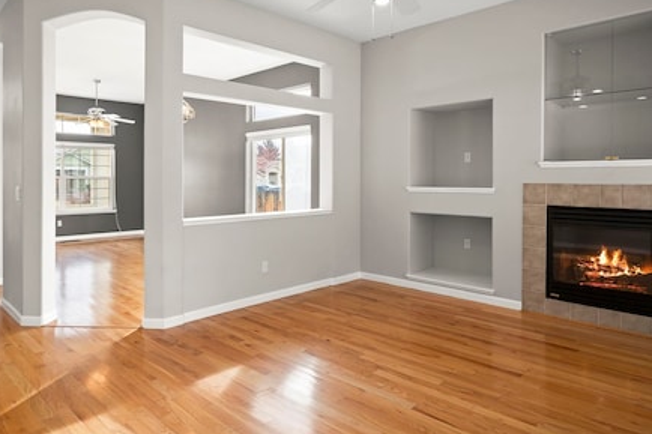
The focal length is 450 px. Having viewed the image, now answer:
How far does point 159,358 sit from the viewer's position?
326cm

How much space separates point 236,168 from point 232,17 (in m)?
4.56

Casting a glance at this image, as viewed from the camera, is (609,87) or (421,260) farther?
(421,260)

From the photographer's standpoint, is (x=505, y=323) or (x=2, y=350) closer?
(x=2, y=350)

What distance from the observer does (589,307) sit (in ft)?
14.3

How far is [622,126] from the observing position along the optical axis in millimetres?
4358

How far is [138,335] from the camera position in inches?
145

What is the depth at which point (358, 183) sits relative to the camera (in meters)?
5.81

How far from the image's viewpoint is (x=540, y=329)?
419 centimetres

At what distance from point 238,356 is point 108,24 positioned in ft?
13.0

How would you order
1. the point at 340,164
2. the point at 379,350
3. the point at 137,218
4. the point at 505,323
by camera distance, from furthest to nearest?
1. the point at 137,218
2. the point at 340,164
3. the point at 505,323
4. the point at 379,350

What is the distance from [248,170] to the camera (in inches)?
333

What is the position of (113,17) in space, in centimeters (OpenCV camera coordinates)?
(-190, -178, 374)

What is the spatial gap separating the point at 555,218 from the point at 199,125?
6668 mm

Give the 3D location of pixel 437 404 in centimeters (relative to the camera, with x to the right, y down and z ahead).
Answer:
(62, 106, 277)

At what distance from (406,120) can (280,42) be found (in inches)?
68.3

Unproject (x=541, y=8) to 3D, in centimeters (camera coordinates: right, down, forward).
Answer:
(202, -198, 435)

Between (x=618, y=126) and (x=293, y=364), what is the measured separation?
11.9ft

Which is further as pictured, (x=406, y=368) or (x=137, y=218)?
(x=137, y=218)

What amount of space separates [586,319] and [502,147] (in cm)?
172

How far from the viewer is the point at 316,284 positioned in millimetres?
5340

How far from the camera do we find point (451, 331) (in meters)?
4.06

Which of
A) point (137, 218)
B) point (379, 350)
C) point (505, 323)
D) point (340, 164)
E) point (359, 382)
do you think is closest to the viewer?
point (359, 382)
